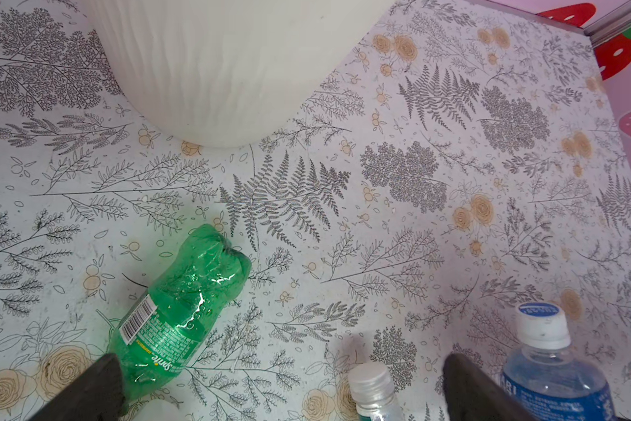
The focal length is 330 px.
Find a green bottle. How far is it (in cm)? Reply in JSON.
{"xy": [167, 324], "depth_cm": 24.2}
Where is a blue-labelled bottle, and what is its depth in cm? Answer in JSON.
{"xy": [559, 386], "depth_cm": 23.9}
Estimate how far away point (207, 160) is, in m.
0.346
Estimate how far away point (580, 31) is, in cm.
69.0
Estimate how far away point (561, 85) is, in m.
0.589
